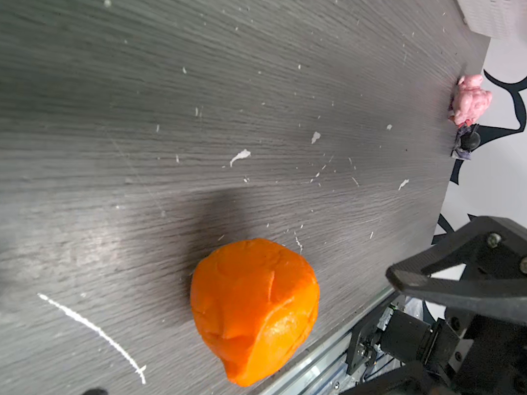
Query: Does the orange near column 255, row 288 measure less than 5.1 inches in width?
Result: Yes
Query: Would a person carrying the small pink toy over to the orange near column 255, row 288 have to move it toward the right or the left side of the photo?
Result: Left
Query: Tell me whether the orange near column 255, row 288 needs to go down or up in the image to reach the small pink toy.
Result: Up
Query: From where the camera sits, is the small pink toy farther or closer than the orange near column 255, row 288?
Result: Farther
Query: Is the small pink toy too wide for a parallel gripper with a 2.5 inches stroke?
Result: No
